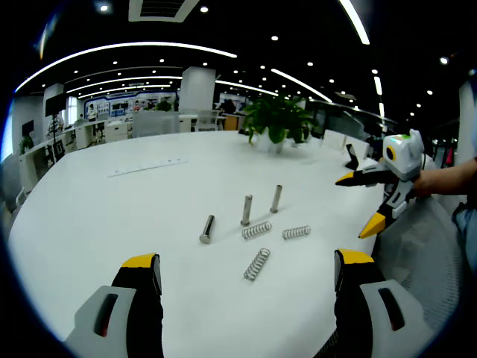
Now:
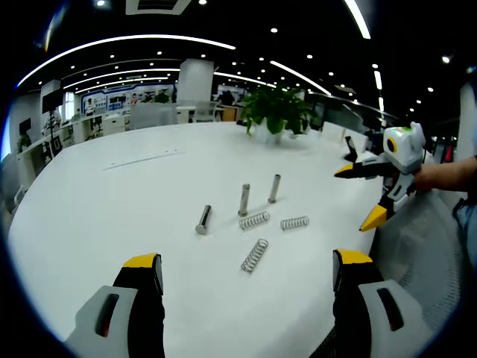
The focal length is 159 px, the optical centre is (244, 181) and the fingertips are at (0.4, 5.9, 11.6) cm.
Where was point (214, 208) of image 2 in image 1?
[217, 218]
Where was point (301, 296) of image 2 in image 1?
[303, 303]
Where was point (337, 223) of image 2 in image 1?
[338, 231]
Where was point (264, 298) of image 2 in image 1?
[267, 305]
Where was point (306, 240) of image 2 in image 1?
[308, 249]
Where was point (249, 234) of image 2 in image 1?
[251, 243]
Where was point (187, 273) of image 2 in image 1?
[190, 280]
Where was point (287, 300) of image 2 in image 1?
[289, 307]
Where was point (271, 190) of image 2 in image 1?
[273, 200]
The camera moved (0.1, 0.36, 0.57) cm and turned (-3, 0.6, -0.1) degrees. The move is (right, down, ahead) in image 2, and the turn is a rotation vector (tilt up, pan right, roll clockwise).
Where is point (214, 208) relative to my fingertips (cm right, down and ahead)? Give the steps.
In image 1: (217, 218)
Lens distortion: small
With the camera's turn undone = (217, 218) rotated by (3, -0.6, 0.1) degrees = (216, 209)
Disparity in x = 216 - 214 = 2 px, too small to triangulate
Estimated depth ≈ 28.1 cm
Right of the camera ≈ -5.6 cm
Down from the camera ≈ 5.0 cm
Offset = (right, down, depth) - fingertips = (-5.6, 5.0, 28.1) - (0.4, 5.9, 11.6) = (-6.0, -0.9, 16.5) cm
Between the fingers? no
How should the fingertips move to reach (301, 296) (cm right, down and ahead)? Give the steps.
In image 1: (303, 303)
Lens distortion: too large to triangulate
Estimated depth ≈ 14.6 cm
Right of the camera ≈ 6.9 cm
Down from the camera ≈ 14.0 cm
Offset = (right, down, depth) - fingertips = (6.9, 14.0, 14.6) - (0.4, 5.9, 11.6) = (6.5, 8.1, 3.0) cm
Between the fingers? no
